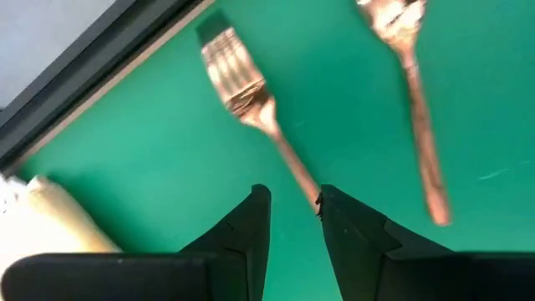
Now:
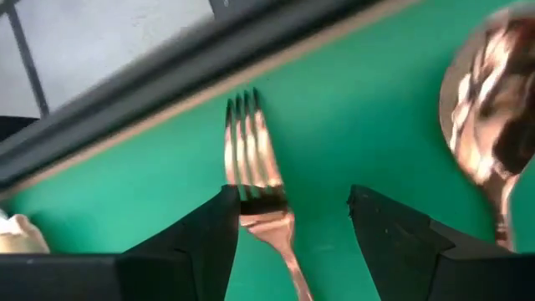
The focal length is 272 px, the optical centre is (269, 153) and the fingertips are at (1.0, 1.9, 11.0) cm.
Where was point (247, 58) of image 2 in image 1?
out of view
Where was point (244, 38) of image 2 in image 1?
out of view
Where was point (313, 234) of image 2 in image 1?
[291, 114]
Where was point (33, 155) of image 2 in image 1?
[25, 127]
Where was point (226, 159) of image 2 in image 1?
[213, 77]
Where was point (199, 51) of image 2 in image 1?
out of view
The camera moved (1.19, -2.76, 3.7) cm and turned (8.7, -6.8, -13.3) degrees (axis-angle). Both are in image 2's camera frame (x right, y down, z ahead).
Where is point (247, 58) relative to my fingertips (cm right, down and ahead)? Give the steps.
Match in image 1: out of view, so can't triangulate
Depth: about 11.4 cm
Right of the camera = (x - centre x) * depth / focal length = (247 - 269) * 11.4 / 272 = -0.9 cm
Down from the camera = (y - centre y) * depth / focal length = (58 - 153) * 11.4 / 272 = -4.0 cm
Offset = (right, down, depth) - fingertips = (-0.9, -4.0, 11.4) - (1.0, 1.9, 11.0) = (-1.9, -5.9, 0.4) cm
Would closing now pinch that exact spot? no
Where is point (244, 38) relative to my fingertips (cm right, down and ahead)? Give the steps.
Match in image 1: out of view, so can't triangulate
Depth: about 11.0 cm
Right of the camera = (x - centre x) * depth / focal length = (244 - 269) * 11.0 / 272 = -1.0 cm
Down from the camera = (y - centre y) * depth / focal length = (38 - 153) * 11.0 / 272 = -4.7 cm
Offset = (right, down, depth) - fingertips = (-1.0, -4.7, 11.0) - (1.0, 1.9, 11.0) = (-2.0, -6.6, 0.0) cm
Would closing now pinch that exact spot? no
